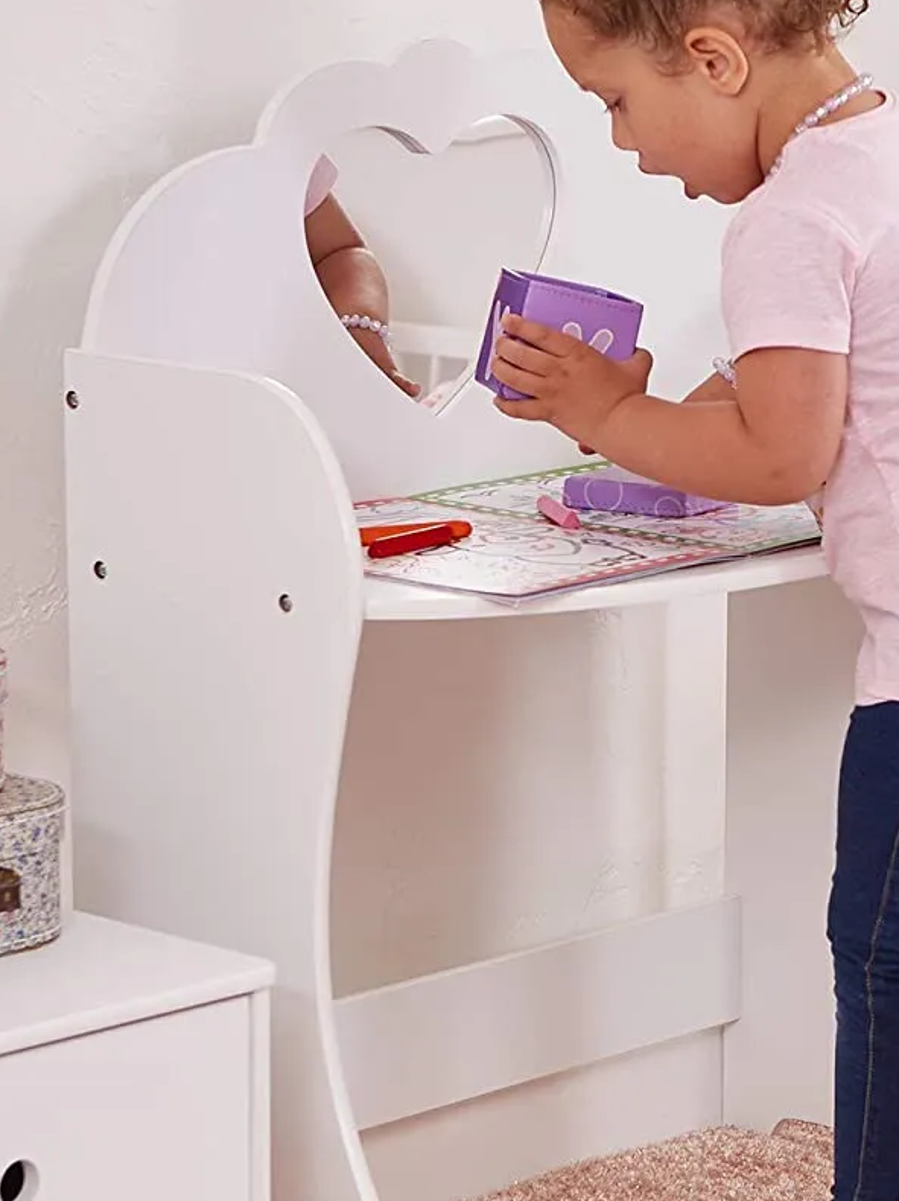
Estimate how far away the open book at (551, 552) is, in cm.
405.0
